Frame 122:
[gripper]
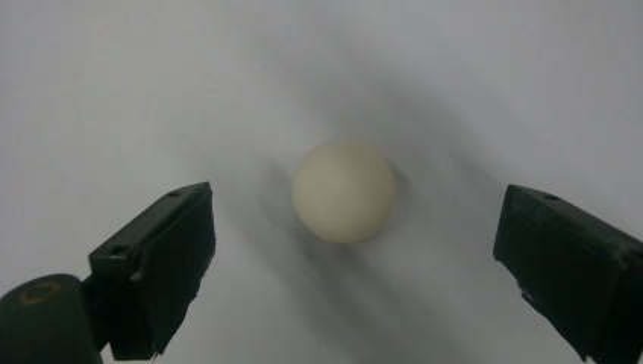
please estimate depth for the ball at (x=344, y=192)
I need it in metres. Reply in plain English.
About 0.117 m.

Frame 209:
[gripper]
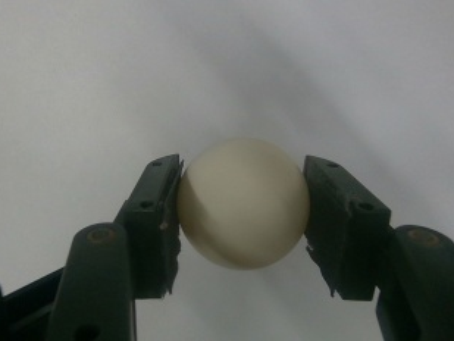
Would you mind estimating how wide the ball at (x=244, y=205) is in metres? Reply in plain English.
About 0.038 m across.

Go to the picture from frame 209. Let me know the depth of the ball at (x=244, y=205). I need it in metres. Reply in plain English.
Depth: 0.088 m.

